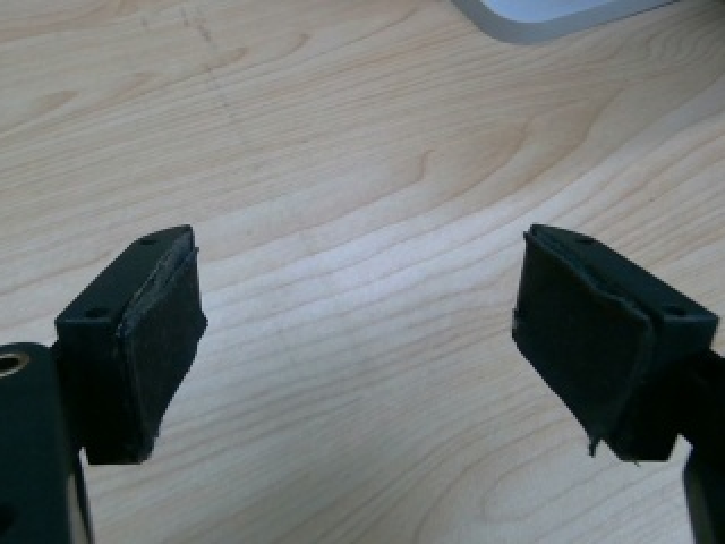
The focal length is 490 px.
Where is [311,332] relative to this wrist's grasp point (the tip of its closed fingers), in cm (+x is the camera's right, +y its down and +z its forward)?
(-1.4, 2.5, 5.8)

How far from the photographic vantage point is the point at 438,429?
154 millimetres

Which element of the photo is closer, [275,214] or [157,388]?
[157,388]

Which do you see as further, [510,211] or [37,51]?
[37,51]

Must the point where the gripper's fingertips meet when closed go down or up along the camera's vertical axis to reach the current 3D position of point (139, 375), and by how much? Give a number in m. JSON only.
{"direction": "down", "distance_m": 0.020}

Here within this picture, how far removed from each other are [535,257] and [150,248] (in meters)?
0.076

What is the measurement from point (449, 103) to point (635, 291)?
0.172 m

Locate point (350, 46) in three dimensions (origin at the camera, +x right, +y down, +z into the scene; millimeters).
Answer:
(-7, -114, 248)

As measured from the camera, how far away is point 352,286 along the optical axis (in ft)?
0.580

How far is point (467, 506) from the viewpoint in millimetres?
143

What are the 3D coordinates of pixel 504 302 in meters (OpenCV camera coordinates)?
(0.050, 0.011, 0.179)

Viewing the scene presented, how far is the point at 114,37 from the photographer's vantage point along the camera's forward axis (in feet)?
0.781

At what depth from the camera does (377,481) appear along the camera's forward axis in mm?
144

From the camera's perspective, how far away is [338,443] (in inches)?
5.84

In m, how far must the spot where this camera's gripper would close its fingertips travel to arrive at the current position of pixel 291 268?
0.074

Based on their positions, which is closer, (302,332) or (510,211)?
(302,332)

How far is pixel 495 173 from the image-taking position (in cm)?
21.1

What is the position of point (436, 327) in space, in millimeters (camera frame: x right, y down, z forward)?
(25, 19, 172)

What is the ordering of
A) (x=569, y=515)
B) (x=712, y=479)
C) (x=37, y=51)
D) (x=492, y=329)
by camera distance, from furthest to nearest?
(x=37, y=51) → (x=492, y=329) → (x=569, y=515) → (x=712, y=479)

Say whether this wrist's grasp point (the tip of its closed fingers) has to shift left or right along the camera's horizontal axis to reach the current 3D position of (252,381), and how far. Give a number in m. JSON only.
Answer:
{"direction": "left", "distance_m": 0.032}

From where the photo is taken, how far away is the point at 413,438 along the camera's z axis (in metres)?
0.151

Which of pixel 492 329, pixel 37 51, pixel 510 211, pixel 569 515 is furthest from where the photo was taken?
pixel 37 51

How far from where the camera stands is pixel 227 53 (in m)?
0.238

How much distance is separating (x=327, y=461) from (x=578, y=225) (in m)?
0.133

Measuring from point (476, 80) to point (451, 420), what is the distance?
6.53 inches

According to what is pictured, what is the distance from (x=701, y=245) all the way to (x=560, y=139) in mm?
70
